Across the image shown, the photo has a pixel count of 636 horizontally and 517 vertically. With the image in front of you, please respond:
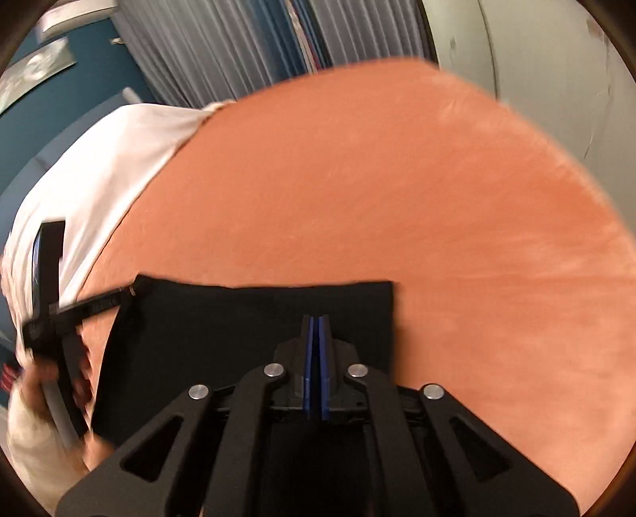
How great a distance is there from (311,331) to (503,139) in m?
0.427

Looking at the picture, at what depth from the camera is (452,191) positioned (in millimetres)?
246

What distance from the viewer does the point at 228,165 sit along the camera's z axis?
499 millimetres

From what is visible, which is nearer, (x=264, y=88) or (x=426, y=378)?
(x=426, y=378)

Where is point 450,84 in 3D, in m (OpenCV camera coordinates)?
(0.399, -0.516, 0.505)

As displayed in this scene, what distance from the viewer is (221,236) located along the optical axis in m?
0.327

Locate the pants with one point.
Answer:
(238, 318)

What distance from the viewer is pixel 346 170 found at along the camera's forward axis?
334 millimetres

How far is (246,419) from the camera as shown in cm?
5.7

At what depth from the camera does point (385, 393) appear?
68 mm

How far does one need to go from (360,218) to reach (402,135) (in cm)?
21.1

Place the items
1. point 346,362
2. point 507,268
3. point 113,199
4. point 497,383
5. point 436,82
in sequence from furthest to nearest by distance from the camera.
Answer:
point 113,199 > point 436,82 > point 507,268 > point 497,383 > point 346,362

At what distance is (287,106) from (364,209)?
65.2cm

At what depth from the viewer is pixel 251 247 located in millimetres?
291

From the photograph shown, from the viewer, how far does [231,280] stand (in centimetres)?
26.5

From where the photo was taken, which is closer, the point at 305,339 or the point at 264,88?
the point at 305,339

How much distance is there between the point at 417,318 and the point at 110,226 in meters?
0.903

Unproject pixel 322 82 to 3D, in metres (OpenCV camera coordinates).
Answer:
(0.029, -0.751, 0.849)
